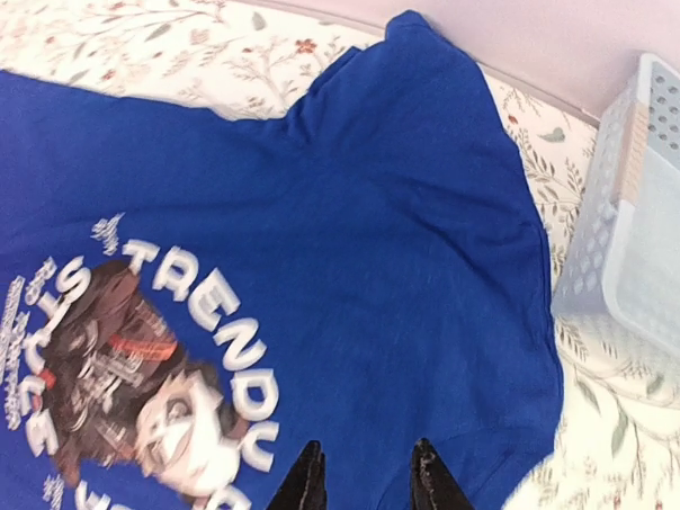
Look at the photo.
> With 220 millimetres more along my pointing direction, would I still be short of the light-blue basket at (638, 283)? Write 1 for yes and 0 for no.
0
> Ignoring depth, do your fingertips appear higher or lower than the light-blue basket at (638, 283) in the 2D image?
The fingertips are lower in the 2D image.
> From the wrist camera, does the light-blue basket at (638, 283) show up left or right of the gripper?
Right, I think.
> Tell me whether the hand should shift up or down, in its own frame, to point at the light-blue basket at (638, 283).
Shift down.
